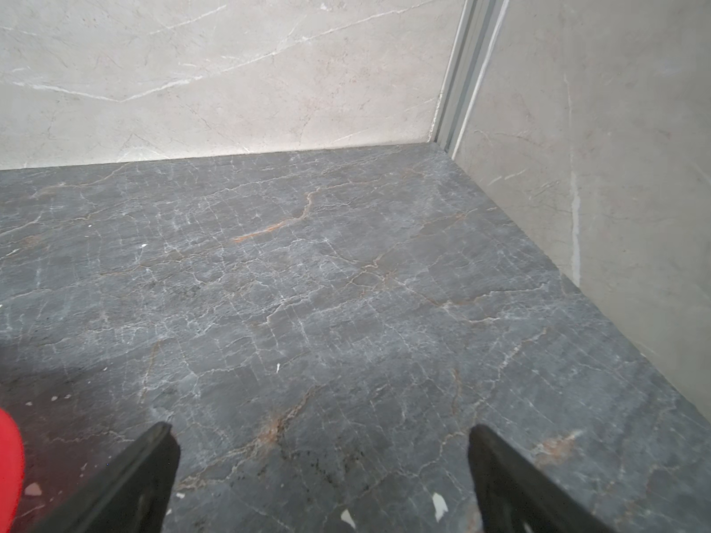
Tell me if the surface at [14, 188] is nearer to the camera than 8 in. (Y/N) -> N
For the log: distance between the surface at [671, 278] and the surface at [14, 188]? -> 24.8 in
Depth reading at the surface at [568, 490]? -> 6.9 in
